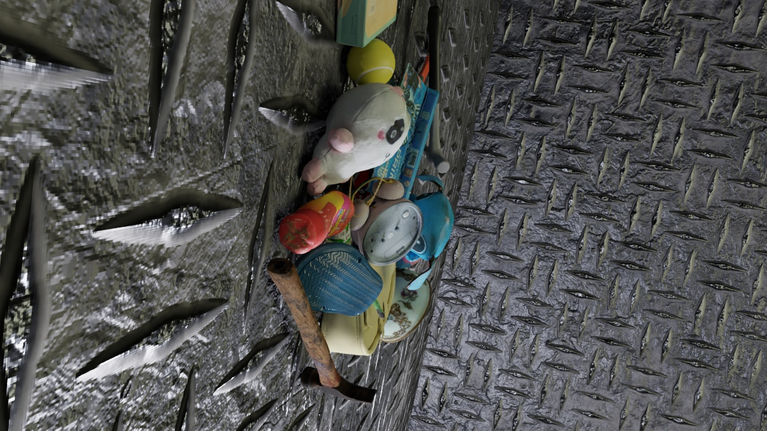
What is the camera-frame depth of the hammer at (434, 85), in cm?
106.9
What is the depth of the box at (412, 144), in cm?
96.7
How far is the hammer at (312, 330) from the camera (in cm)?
74.6
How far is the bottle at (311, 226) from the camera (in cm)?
68.7
